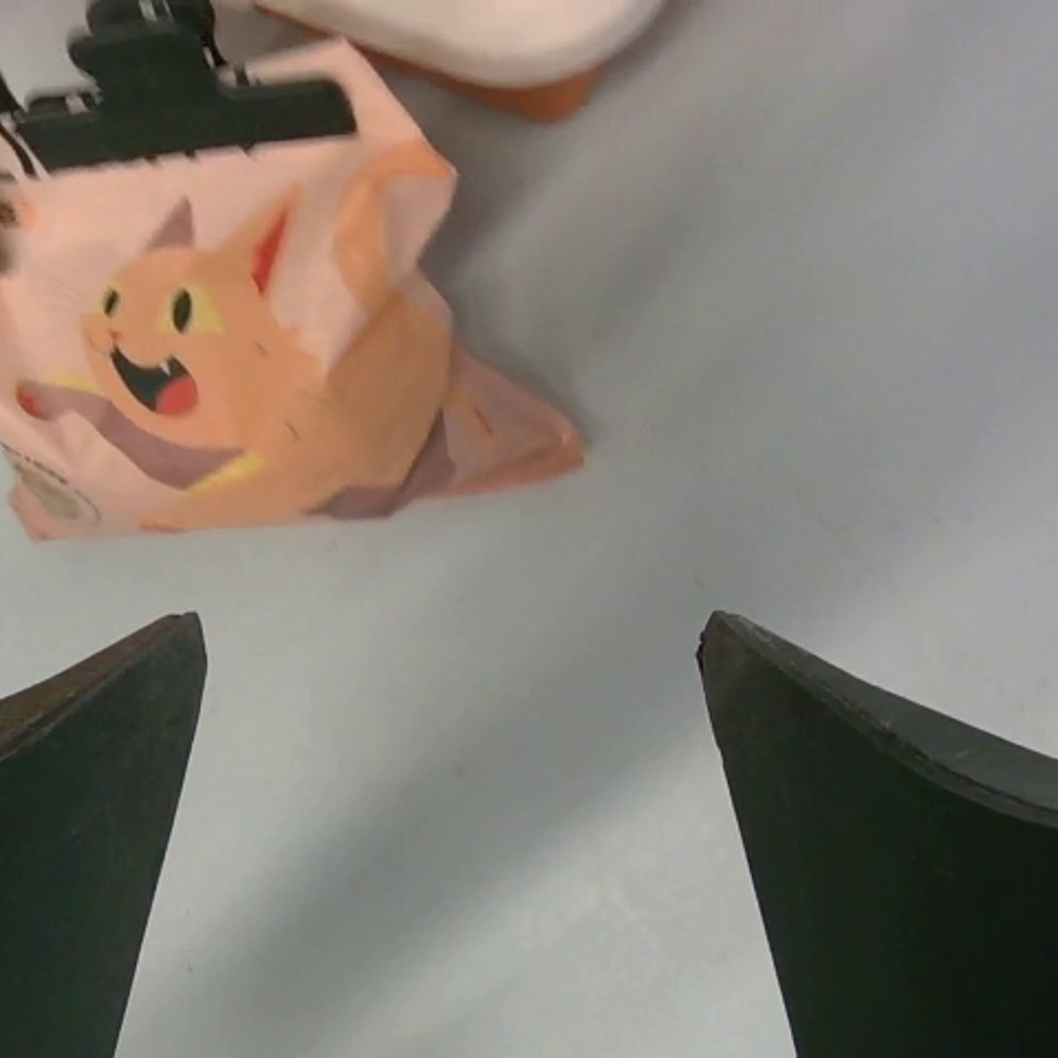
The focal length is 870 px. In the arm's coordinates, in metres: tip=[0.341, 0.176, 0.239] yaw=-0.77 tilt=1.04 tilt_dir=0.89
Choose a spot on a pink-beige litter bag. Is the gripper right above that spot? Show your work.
Pink-beige litter bag: pixel (206, 342)
Where the gripper would land: (544, 648)
Gap right in the image ≈ -0.100 m
Gap up in the image ≈ 0.099 m
Image right, in the arm's axes = (cos(yaw), sin(yaw)) = (cos(-0.77), sin(-0.77)) = (0.718, -0.696)
Image up, in the arm's axes = (-sin(yaw), cos(yaw)) = (0.696, 0.718)
Move = gap right · image right + gap up · image up = -0.100 · (0.718, -0.696) + 0.099 · (0.696, 0.718) = (-0.003, 0.141) m
Goal = tip + move = (0.341, 0.176) + (-0.003, 0.141) = (0.338, 0.317) m
Length of the move = √((-0.003)² + 0.141²) = 0.141 m
Lined up (within 0.02 m)? 0.141 ≥ 0.02, so no
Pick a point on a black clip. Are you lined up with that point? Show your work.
Black clip: pixel (162, 100)
Where the gripper would land: (544, 648)
Gap right in the image ≈ -0.092 m
Gap up in the image ≈ 0.152 m
Image right, in the arm's axes = (cos(yaw), sin(yaw)) = (cos(-0.77), sin(-0.77)) = (0.718, -0.696)
Image up, in the arm's axes = (-sin(yaw), cos(yaw)) = (0.696, 0.718)
Move = gap right · image right + gap up · image up = -0.092 · (0.718, -0.696) + 0.152 · (0.696, 0.718) = (0.040, 0.173) m
Goal = tip + move = (0.341, 0.176) + (0.040, 0.173) = (0.381, 0.349) m
Length of the move = √(0.040² + 0.173²) = 0.178 m
Lined up (within 0.02 m)? 0.178 ≥ 0.02, so no
